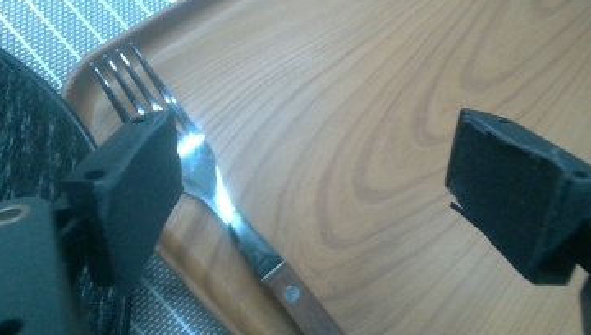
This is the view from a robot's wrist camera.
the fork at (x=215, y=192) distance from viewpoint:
0.147m
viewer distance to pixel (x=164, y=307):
0.138m
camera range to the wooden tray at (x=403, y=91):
0.186m
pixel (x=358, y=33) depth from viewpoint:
0.188m
